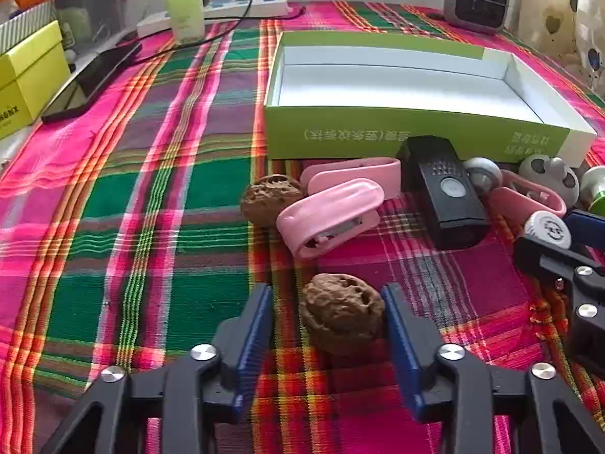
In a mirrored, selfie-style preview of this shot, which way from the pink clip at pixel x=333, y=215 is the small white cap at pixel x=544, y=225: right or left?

Left.

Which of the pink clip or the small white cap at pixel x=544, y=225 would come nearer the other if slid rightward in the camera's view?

The pink clip.

